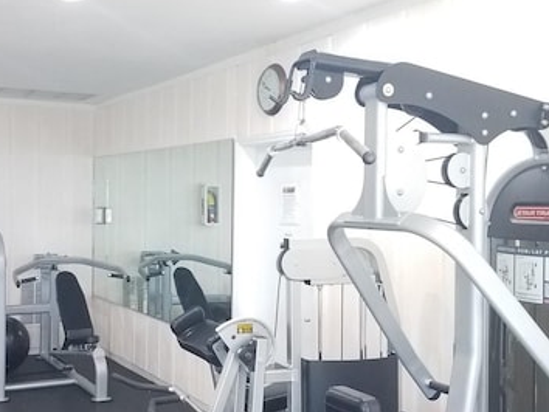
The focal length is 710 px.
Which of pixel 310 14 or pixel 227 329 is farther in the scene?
pixel 310 14

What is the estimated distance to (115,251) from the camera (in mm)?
6075

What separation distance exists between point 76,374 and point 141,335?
59 cm

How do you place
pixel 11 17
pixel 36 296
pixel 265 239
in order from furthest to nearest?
pixel 36 296 → pixel 265 239 → pixel 11 17

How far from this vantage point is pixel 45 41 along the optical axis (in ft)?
13.0

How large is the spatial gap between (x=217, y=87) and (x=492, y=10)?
218 centimetres

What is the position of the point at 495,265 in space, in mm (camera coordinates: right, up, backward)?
(742, -201, -2510)

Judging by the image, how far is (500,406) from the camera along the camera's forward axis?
249cm

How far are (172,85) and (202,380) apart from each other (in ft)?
6.96

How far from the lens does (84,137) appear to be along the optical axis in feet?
21.6

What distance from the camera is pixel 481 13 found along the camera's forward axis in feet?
9.41

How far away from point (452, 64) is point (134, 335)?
12.3 feet

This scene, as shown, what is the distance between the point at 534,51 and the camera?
267 cm

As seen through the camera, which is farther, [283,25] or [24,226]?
[24,226]

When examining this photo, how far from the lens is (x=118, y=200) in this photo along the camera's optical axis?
19.8 feet

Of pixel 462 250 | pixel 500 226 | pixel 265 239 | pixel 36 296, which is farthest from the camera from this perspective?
pixel 36 296

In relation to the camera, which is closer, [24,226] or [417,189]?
[417,189]

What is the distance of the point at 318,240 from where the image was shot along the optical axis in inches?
117

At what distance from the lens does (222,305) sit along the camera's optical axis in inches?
180

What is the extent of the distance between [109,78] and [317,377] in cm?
311

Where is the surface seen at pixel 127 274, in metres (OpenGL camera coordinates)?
(-1.21, -0.57, -5.77)

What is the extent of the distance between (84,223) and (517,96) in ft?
16.7

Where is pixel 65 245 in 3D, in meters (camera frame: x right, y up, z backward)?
(-1.94, -0.37, -6.46)
